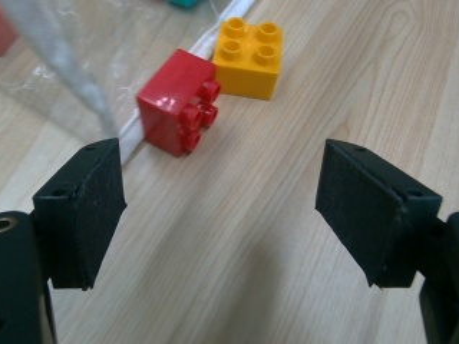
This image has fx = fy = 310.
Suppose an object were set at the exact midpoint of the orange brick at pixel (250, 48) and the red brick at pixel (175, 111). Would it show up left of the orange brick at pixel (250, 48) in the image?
yes

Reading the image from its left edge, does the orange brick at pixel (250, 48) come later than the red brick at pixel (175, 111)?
yes

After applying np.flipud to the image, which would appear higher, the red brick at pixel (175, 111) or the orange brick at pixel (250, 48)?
the red brick

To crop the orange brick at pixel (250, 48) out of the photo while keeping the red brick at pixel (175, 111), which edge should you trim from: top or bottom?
top

